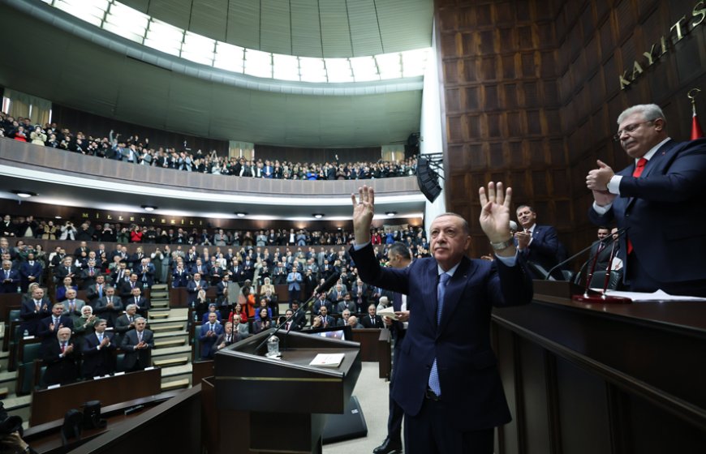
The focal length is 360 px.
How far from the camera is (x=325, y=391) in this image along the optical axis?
1579 mm

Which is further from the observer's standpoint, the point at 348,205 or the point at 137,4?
the point at 348,205

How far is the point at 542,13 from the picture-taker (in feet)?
23.4

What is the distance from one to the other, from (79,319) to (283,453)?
18.0 ft

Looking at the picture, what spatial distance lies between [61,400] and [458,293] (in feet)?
15.5

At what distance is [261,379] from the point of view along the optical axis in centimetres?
161

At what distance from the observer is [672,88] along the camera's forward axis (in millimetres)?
4035

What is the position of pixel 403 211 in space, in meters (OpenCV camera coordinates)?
(2.30, -0.72, 16.39)

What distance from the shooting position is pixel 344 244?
51.1ft

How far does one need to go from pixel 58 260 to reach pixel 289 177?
8617 millimetres

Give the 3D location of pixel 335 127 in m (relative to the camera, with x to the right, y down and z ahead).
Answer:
(-0.82, -4.65, 16.88)

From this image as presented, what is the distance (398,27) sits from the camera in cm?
1185

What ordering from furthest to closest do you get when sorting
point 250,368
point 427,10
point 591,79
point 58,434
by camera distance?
point 427,10 → point 591,79 → point 58,434 → point 250,368

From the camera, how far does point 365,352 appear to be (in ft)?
20.9

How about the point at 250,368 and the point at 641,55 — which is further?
the point at 641,55

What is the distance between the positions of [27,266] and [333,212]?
1089 centimetres

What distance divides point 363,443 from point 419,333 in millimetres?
2145

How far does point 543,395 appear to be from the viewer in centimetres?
154

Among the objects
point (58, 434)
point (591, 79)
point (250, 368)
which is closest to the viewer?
point (250, 368)

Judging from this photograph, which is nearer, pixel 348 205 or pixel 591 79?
pixel 591 79

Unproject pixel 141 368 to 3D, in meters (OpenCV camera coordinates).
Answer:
(-3.07, 2.06, 5.25)

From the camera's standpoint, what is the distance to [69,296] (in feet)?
19.5

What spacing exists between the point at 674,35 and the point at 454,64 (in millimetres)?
4108
